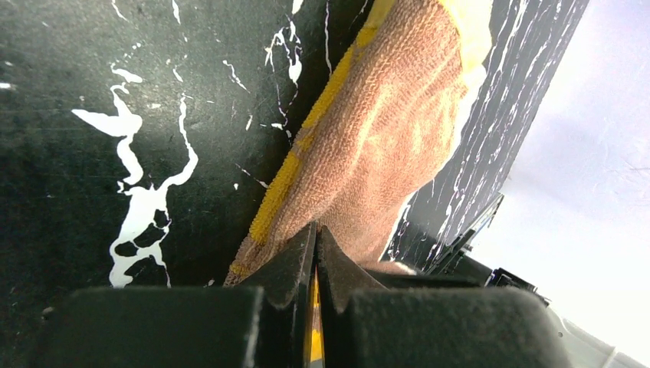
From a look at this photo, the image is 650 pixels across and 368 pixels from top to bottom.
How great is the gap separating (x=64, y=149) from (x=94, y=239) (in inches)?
0.99

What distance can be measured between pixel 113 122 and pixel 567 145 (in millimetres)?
783

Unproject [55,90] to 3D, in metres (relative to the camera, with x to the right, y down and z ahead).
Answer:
(-0.051, -0.019, 0.064)

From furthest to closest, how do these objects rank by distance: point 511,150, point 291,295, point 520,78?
point 511,150, point 520,78, point 291,295

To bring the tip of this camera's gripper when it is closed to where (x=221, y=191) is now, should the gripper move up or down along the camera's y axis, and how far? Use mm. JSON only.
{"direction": "up", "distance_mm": 17}

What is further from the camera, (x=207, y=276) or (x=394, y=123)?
(x=394, y=123)

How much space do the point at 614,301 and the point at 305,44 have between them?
880 mm

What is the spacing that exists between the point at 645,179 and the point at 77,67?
0.817 m

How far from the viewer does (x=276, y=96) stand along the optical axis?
4.27 inches

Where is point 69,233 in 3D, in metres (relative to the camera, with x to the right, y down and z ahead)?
(-0.059, 0.011, 0.077)

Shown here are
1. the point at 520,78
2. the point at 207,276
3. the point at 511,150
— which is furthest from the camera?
the point at 511,150

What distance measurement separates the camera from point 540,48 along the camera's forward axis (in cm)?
39.7

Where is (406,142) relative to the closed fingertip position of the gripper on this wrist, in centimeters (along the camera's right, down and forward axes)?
(4.6, -4.1, 1.7)

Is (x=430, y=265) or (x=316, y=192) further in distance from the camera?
(x=430, y=265)

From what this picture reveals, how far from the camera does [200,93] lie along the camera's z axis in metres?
0.087

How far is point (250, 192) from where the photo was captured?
0.118 m

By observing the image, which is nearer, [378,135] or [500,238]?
[378,135]

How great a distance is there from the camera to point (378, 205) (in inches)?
6.86

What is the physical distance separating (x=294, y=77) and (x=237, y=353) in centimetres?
9.5

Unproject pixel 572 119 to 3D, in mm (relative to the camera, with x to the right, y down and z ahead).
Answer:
(483, -130, 625)

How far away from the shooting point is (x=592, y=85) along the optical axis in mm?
590

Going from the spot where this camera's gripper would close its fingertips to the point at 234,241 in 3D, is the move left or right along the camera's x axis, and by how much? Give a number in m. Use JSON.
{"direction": "left", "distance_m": 0.029}

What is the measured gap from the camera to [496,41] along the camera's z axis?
25.8 cm

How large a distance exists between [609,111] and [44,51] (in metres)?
0.785

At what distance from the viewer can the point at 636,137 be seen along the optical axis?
1.884 ft

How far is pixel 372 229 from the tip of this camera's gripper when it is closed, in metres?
0.047

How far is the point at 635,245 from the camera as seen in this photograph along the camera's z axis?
0.623 m
